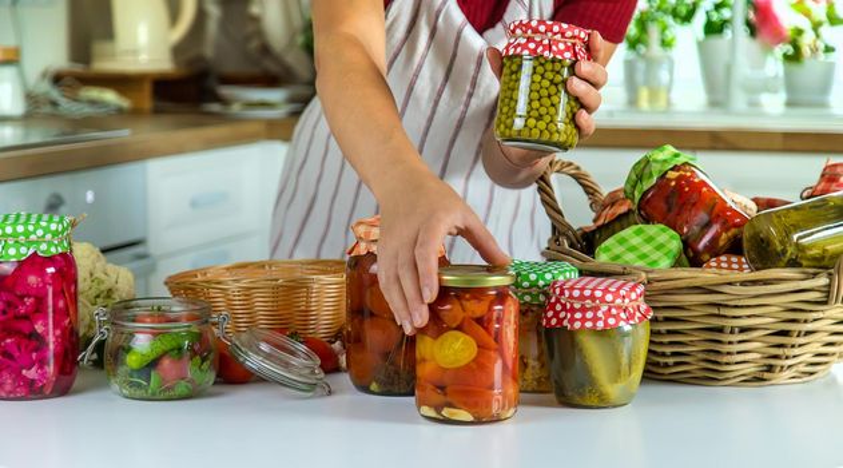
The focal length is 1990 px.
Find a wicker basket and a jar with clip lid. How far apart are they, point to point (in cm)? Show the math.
Wicker basket: at (271, 294), depth: about 198.1 cm
Jar with clip lid: at (190, 351), depth: about 183.0 cm
Gap across the image: about 7.9 cm
Depth gap = 198.1 - 183.0 = 15.1 cm
Total distance = sqrt(gap across the image^2 + depth gap^2) = sqrt(7.9^2 + 15.1^2) = 17.0 cm
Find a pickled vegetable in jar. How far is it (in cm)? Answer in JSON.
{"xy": [374, 322], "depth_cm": 183.5}
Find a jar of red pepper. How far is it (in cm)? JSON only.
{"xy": [684, 202], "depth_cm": 195.8}
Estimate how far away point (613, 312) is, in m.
1.769
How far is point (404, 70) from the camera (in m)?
2.517
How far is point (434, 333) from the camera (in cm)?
173.0
